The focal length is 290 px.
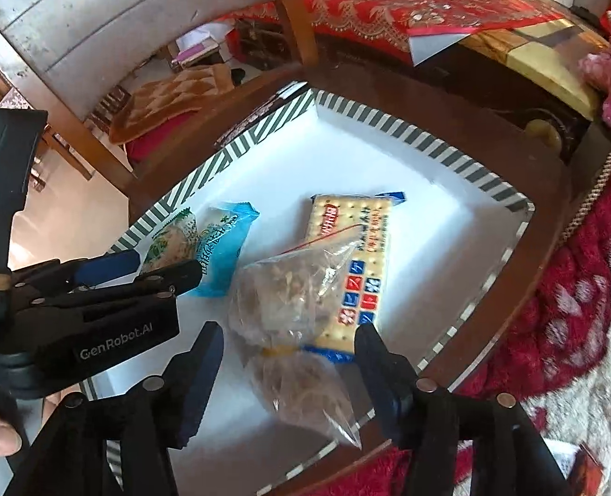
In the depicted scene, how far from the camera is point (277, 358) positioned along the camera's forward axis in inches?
5.05

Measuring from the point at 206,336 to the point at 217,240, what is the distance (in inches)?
4.29

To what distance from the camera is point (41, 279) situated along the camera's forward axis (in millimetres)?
112

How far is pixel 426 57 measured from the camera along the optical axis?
1.312 ft

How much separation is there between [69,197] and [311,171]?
1715 mm

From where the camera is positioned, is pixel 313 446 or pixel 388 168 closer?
pixel 313 446

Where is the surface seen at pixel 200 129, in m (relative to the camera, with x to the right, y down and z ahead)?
(-0.134, -0.156, 0.333)

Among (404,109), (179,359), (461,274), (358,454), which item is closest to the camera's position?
(179,359)

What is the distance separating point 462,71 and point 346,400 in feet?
1.824

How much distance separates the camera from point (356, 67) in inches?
12.73

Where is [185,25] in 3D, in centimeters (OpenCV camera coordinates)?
(-13.9, -26.9, 24.6)

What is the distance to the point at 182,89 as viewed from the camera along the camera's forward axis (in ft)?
2.243

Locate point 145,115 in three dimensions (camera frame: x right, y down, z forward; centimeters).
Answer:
(-44.7, -38.2, 66.2)

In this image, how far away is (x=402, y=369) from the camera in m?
0.083

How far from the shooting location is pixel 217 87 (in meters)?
0.701

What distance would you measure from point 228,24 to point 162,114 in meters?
0.880

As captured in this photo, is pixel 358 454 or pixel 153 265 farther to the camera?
pixel 153 265

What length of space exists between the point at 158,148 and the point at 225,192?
0.595 ft

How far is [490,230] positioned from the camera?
0.174m

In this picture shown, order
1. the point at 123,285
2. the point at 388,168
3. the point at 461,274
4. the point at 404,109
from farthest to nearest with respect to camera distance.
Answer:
the point at 404,109
the point at 388,168
the point at 461,274
the point at 123,285

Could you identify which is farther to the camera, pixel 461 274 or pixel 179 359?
pixel 461 274

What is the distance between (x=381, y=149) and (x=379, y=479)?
25.5cm

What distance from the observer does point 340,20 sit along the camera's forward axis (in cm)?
51.2
